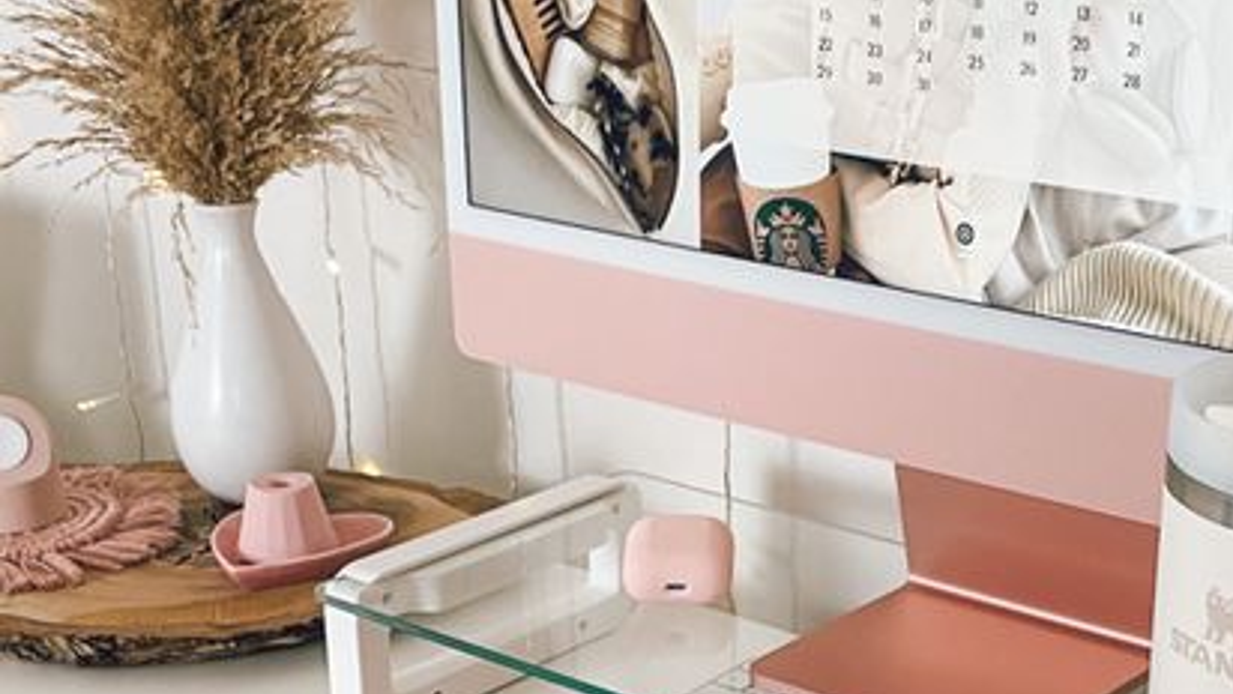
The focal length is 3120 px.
Q1. Say the depth of the white vase located at (243, 366). Report lengths in feet. No need to be exact. Tell me briefly.
A1. Roughly 5 feet.

